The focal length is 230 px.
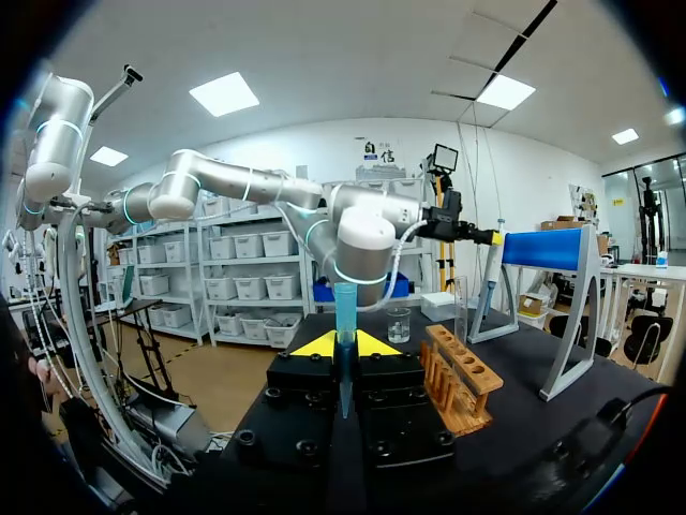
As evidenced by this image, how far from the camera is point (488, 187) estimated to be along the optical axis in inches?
99.13

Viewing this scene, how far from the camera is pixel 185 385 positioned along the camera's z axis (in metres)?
1.214

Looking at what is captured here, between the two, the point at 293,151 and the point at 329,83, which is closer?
the point at 329,83

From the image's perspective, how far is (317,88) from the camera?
6.244 ft

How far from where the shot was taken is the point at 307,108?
226.0 cm

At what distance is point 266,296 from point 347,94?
233.6 centimetres

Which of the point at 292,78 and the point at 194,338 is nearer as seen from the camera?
the point at 292,78

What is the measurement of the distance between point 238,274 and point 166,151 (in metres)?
2.348

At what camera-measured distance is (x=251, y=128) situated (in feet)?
8.098

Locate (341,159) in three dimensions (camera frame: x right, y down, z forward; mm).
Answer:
(-75, -1089, 2552)

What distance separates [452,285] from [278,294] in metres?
1.711

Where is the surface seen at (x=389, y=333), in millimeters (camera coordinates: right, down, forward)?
(111, 219, 566)

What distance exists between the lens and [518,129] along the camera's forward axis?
2343 millimetres

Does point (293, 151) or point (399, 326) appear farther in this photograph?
point (293, 151)

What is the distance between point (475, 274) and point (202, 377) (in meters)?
3.145

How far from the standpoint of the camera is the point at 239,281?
2.047 meters

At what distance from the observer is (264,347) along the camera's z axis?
2.130 m
